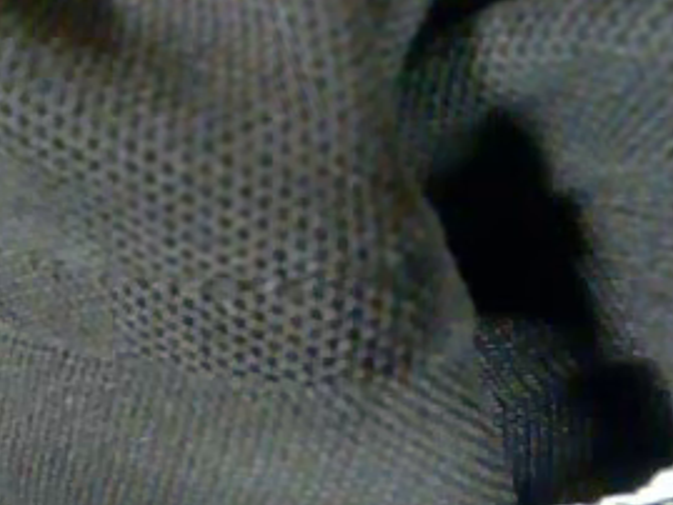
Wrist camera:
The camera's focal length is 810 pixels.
**Question:** At what distance from the camera does the point at x=271, y=458 appear?
[A] 7.1 cm [B] 29.9 cm [C] 14.6 cm
**Answer:** [A] 7.1 cm

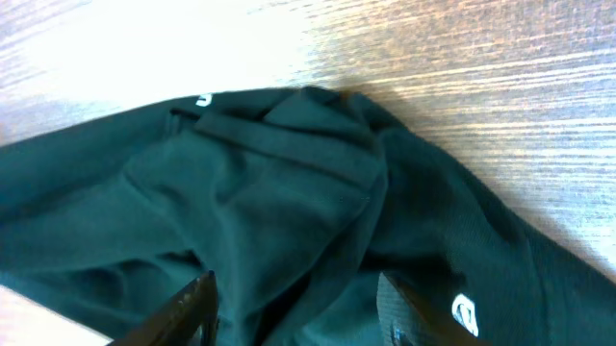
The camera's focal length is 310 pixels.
**Question:** At what distance from the camera does the point at x=526, y=184 appear?
[A] 14.5 cm [B] 30.8 cm [C] 65.6 cm
**Answer:** [A] 14.5 cm

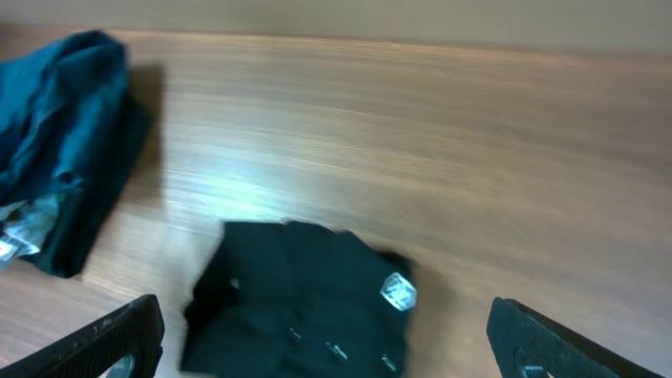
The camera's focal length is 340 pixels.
**Question:** At what distance from the camera does the point at x=282, y=314 appear?
[A] 7.9 cm [B] 28.8 cm [C] 15.1 cm
**Answer:** [B] 28.8 cm

